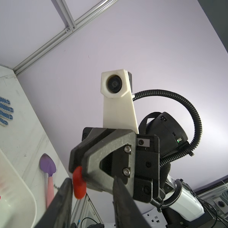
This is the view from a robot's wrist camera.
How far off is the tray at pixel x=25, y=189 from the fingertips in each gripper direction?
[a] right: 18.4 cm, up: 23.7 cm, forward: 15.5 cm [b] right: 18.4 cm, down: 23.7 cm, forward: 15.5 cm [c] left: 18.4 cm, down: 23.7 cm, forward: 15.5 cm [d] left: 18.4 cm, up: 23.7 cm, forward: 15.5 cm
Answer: c
